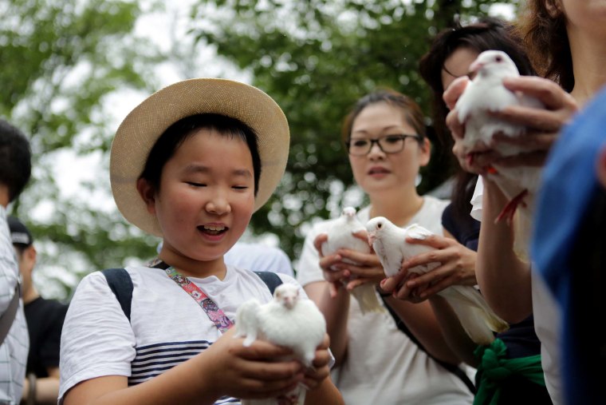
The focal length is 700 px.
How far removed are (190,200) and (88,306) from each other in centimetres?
48

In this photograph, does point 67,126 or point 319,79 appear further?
point 67,126

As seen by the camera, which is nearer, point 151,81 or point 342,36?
point 342,36

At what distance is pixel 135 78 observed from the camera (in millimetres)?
15242

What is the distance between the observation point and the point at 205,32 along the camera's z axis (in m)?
8.15

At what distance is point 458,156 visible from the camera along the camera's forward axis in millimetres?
1748

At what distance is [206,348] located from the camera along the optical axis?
2105 millimetres

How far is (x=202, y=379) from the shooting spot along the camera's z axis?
74.4 inches

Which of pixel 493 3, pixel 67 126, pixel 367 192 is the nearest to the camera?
pixel 367 192

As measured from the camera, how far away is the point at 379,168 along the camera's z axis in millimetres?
4121

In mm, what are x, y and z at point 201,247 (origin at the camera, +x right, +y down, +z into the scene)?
(-362, 159, 2492)

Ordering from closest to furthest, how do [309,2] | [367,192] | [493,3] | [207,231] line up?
1. [207,231]
2. [367,192]
3. [493,3]
4. [309,2]

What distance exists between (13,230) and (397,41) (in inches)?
176

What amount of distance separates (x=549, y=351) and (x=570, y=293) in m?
1.00

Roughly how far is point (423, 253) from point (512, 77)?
127cm

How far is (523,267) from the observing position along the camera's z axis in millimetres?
2225

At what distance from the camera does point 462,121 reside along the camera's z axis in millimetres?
1668

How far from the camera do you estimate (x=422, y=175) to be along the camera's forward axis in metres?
7.77

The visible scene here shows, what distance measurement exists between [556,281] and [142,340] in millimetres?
1493

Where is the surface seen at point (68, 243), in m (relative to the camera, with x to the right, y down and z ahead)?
(-4.81, 0.83, 14.34)

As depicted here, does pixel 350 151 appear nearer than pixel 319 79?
Yes

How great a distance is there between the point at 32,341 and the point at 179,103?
2662 mm

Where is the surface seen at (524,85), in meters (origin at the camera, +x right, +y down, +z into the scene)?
(0.50, -0.26, 1.58)
